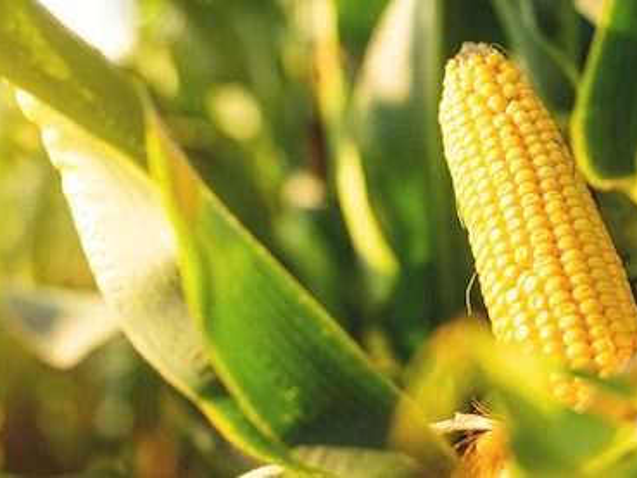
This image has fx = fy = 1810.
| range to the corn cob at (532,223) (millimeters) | 690 |
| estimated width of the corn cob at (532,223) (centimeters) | 4.9 |
